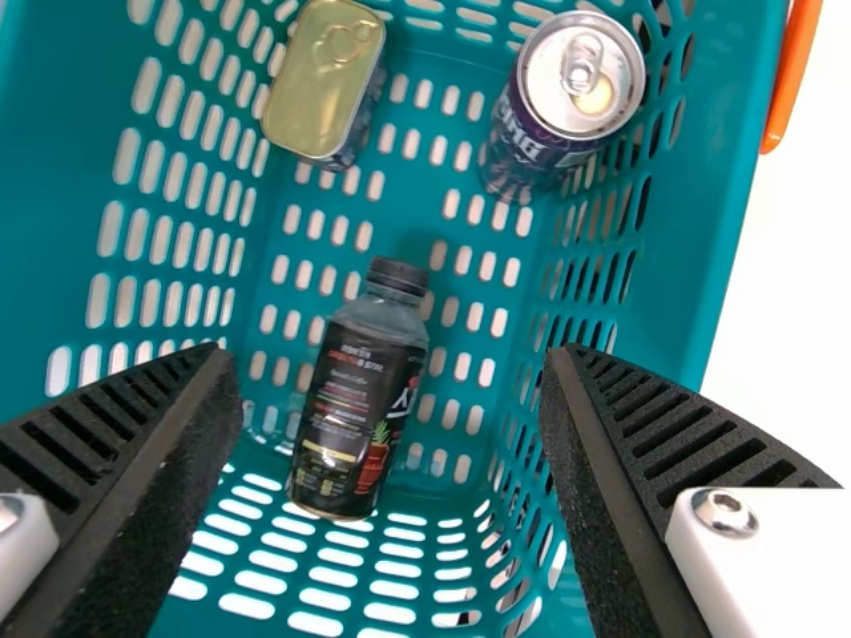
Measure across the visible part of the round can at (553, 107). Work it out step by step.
Real size ≈ 5.0 cm
Edges: (514, 67), (596, 150)
Size in pixels = √((596 - 514)² + (150 - 67)²) = 117 px
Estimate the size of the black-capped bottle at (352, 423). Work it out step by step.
Real size ≈ 16.0 cm
Edges: (327, 515), (399, 261)
Size in pixels = √((399 - 327)² + (515 - 261)²) = 264 px
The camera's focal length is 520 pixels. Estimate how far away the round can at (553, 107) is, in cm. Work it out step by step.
Distance = focal length · real size / size in pixels = 520 · 5.0 / 117 = 22.2 cm
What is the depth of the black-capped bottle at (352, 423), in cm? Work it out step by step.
Distance = focal length · real size / size in pixels = 520 · 16.0 / 264 = 31.5 cm
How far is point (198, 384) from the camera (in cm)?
10.3
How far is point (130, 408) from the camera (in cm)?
9.3
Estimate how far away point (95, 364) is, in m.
0.244
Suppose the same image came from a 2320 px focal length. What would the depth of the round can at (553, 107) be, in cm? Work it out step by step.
Distance = focal length · real size / size in pixels = 2320 · 5.0 / 117 = 99.1 cm
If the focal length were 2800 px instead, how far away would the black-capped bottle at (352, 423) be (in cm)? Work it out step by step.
Distance = focal length · real size / size in pixels = 2800 · 16.0 / 264 = 169.7 cm
